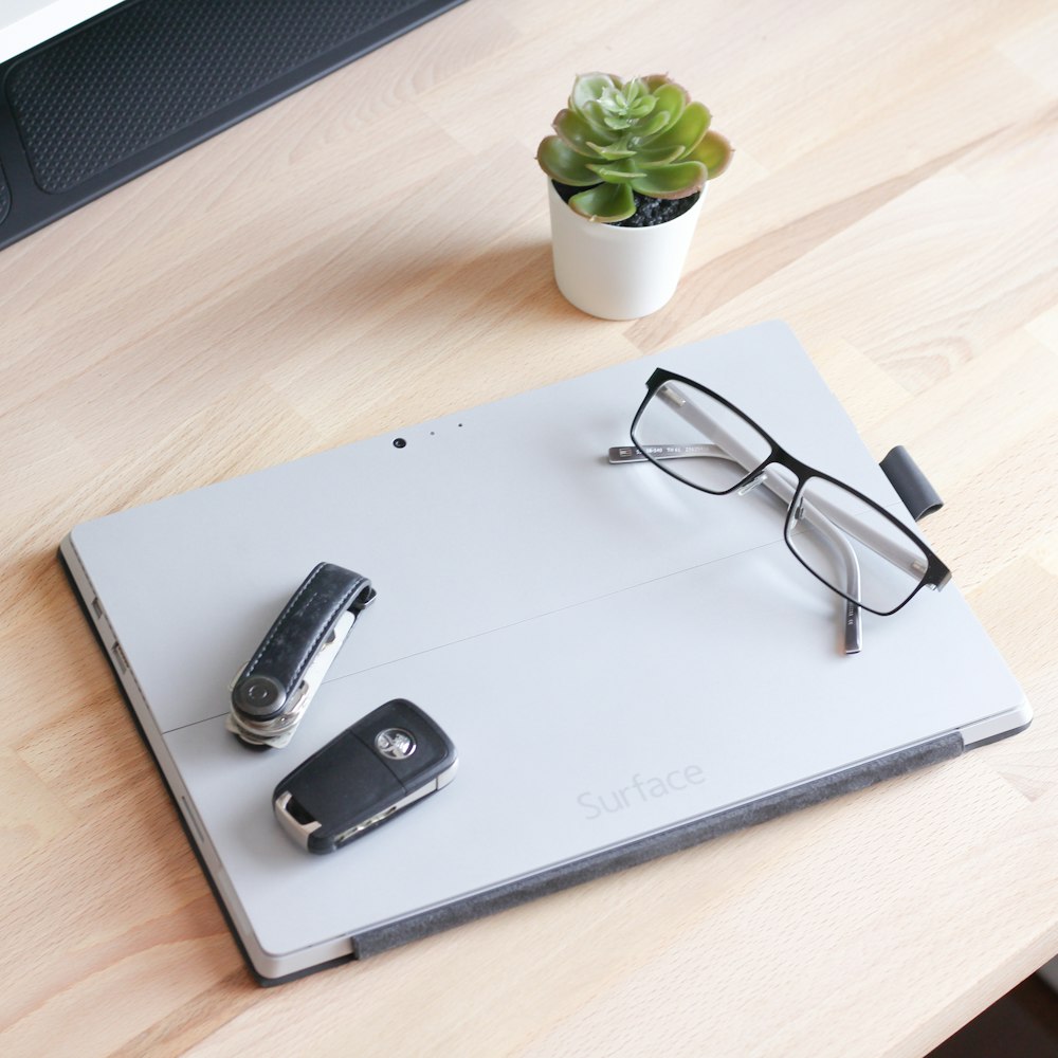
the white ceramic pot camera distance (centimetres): 82.5
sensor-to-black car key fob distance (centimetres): 70.0
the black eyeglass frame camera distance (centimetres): 77.7
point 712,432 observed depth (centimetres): 79.1
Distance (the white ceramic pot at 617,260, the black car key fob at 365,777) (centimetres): 24.8
